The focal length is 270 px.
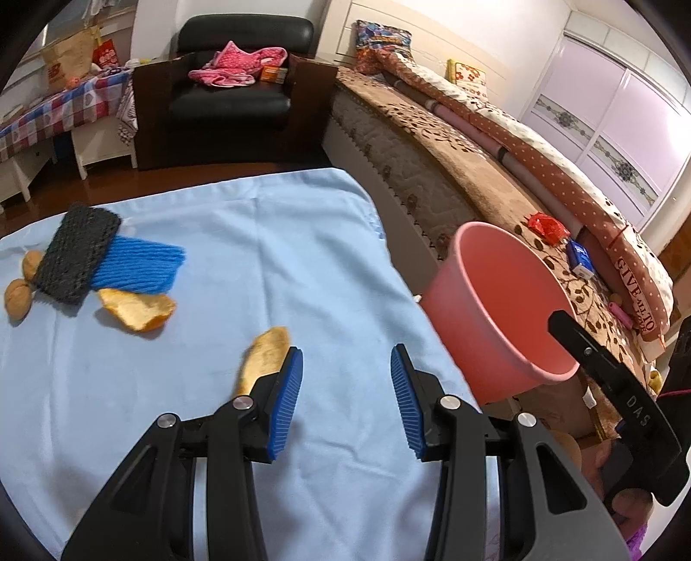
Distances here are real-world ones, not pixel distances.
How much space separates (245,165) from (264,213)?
1.090 metres

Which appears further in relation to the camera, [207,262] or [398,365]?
[207,262]

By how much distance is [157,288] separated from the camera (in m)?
0.160

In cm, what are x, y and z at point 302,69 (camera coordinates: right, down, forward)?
(-18.2, -89.8, 83.1)

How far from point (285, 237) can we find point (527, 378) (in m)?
0.260

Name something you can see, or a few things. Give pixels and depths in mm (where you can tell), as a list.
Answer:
- blue cloth (259, 259): 219 mm
- rolled quilt (635, 281)

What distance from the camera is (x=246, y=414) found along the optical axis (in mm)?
70

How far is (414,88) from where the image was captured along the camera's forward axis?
0.911 metres

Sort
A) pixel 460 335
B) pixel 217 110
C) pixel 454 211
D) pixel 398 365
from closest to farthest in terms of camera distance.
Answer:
pixel 398 365 → pixel 460 335 → pixel 454 211 → pixel 217 110

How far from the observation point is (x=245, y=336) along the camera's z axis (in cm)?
17.9

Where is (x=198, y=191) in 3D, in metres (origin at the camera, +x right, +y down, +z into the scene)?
(-0.150, -0.094, 0.228)

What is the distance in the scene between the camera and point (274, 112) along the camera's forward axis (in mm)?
939

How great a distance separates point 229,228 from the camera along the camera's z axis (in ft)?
0.735

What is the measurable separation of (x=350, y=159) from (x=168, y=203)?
87.1 centimetres

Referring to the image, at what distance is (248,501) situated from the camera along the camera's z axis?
41 mm

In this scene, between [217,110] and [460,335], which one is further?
[217,110]

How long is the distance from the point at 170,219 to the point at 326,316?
0.173 m

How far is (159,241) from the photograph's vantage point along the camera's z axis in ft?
0.632
